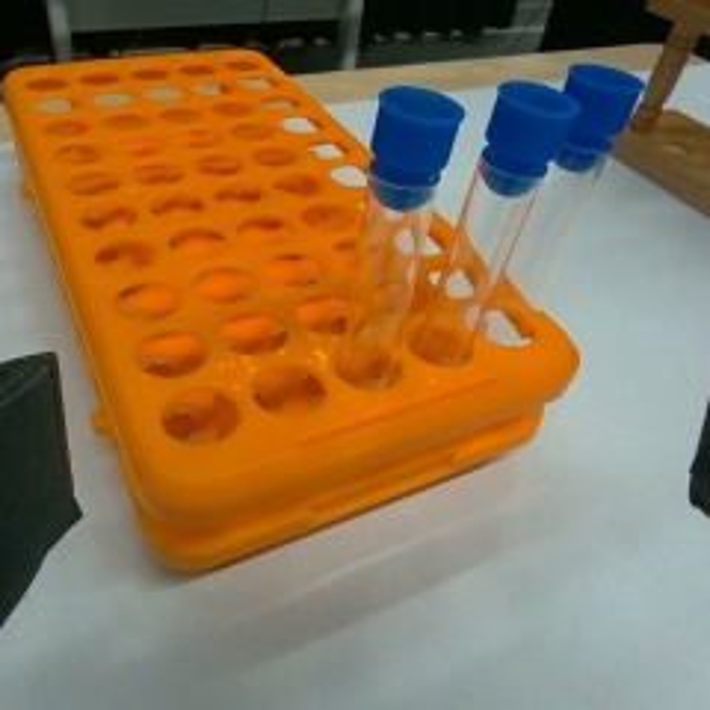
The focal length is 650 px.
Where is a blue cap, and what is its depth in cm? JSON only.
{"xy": [418, 113], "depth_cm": 11.8}
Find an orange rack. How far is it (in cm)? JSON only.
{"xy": [196, 176], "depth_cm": 22.9}
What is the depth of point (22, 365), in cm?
7.8
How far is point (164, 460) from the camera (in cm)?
14.0
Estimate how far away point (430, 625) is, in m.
0.168
